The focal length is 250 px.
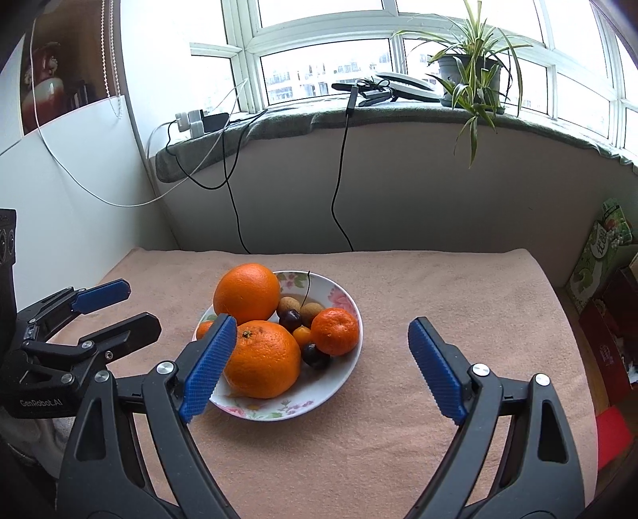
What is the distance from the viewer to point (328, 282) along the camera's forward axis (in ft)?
0.88

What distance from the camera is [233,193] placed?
488 millimetres

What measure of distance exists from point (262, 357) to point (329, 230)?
34.9cm

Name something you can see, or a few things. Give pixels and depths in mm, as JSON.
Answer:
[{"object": "white floral bowl", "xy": [343, 371], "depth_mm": 184}, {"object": "pink table cloth", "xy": [439, 288], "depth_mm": 275}]

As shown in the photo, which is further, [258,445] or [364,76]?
[364,76]

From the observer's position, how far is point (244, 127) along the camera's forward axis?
0.41m

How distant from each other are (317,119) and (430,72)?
35.76 inches

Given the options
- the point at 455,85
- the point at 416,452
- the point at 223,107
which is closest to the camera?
the point at 416,452

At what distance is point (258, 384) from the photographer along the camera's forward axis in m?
0.17

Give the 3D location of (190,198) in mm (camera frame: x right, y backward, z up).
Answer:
(-317, -525, 130)

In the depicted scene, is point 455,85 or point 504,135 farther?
point 504,135

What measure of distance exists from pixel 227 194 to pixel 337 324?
410 millimetres

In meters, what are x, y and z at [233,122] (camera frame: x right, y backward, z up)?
(-0.207, -0.500, 0.309)

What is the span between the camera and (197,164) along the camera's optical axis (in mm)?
464

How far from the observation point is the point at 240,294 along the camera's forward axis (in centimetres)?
22.0

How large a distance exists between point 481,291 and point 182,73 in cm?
93.9

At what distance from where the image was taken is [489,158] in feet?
1.14

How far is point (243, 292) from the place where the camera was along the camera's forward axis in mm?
221
